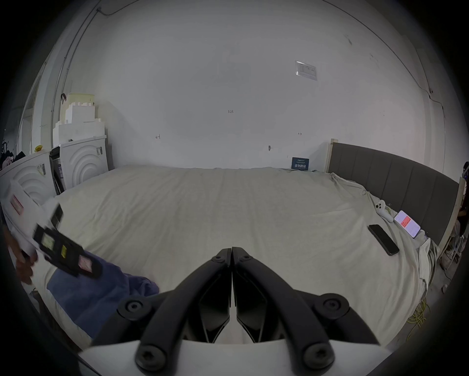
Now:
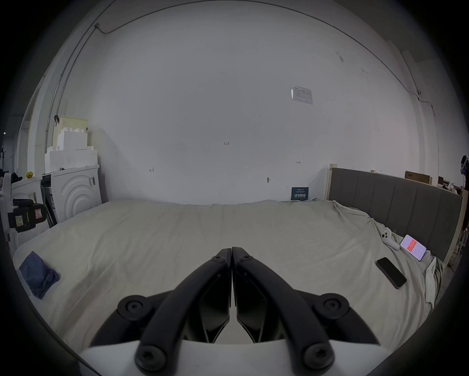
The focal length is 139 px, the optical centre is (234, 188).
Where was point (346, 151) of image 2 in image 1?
[349, 130]
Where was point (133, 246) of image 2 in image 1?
[139, 197]
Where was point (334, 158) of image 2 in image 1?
[336, 134]
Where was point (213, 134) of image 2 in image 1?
[218, 102]
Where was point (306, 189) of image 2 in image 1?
[307, 160]
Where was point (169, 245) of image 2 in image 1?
[173, 194]
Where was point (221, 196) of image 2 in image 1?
[224, 162]
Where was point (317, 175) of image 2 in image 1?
[318, 148]
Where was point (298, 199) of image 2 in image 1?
[298, 168]
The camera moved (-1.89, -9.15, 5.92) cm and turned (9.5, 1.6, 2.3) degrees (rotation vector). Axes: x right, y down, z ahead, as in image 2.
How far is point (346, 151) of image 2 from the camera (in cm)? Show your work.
In image 1: (349, 130)
Lens distortion: too large to triangulate
Depth by eye: about 110.0 cm
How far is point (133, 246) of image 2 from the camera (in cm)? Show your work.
In image 1: (139, 197)
Lens distortion: too large to triangulate
Depth by eye: about 41.9 cm
